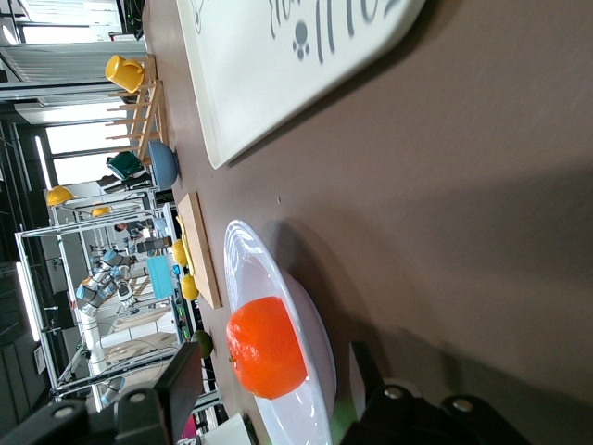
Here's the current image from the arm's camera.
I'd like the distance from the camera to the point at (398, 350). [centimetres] 17.4 centimetres
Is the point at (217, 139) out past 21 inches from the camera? nope
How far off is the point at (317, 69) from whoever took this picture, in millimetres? 185 millimetres
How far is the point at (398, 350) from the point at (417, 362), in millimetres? 13 millimetres
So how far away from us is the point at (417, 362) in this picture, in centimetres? 16.3 centimetres
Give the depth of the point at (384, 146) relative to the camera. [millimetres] 154 millimetres
